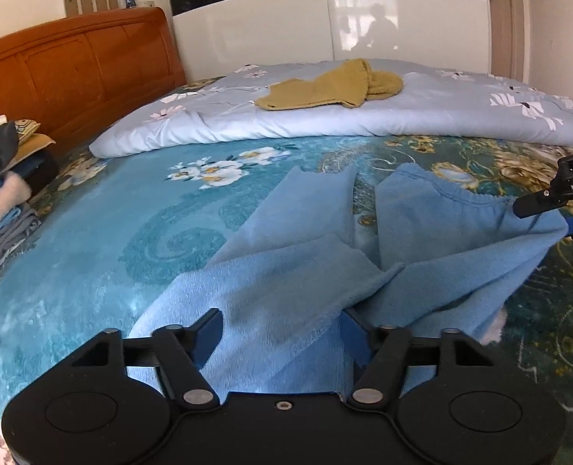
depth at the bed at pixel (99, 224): 395 mm
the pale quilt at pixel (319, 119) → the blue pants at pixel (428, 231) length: 353 mm
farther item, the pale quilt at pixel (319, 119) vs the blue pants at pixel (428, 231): the pale quilt
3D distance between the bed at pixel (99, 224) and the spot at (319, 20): 1710 mm
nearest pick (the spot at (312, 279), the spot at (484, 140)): the spot at (312, 279)
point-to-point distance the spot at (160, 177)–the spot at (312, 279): 429 mm
